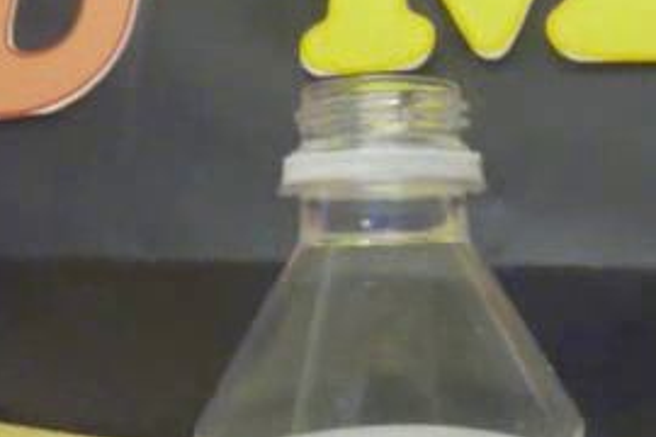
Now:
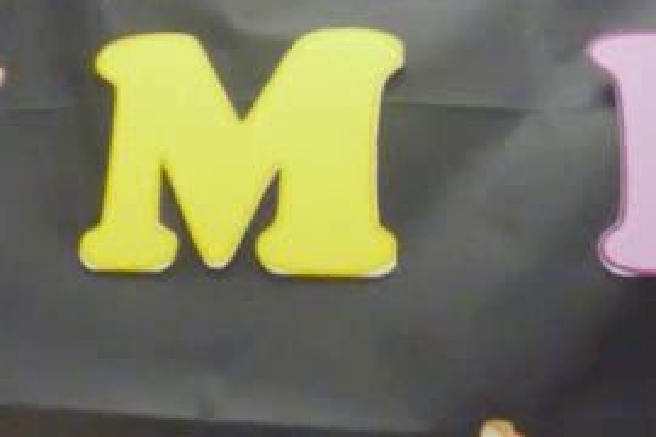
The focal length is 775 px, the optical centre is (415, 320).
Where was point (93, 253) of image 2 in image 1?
[319, 54]
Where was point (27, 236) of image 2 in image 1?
[229, 48]
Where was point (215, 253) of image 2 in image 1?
[488, 40]
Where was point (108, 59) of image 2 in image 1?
out of view
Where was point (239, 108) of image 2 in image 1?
out of view
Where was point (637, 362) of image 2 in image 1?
out of view
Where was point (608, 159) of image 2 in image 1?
out of view
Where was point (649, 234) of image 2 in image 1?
out of view
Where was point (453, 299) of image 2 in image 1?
out of view
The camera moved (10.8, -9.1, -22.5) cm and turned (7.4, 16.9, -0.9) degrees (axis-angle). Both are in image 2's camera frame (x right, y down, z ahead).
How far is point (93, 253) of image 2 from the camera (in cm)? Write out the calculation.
Same point in image 1: (319, 54)
Lens distortion: too large to triangulate
Estimated depth ≈ 82.2 cm
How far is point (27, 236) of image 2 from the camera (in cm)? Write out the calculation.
Same point in image 1: (229, 48)
Lens distortion: too large to triangulate
Estimated depth ≈ 82.5 cm
